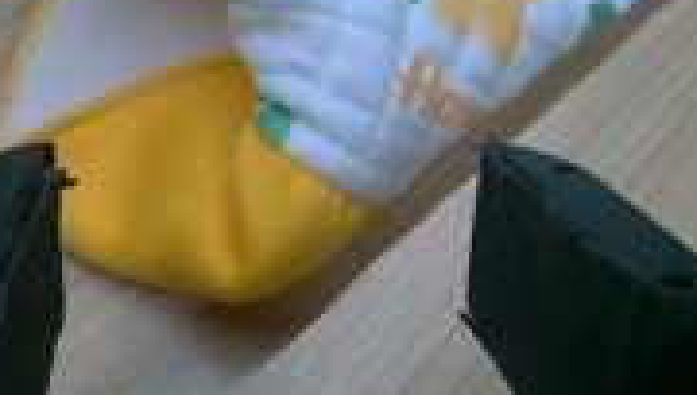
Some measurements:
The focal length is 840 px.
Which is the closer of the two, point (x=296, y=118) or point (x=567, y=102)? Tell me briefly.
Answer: Going with point (x=296, y=118).
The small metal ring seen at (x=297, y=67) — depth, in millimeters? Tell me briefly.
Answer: I can't tell, because I don't see any small metal ring.
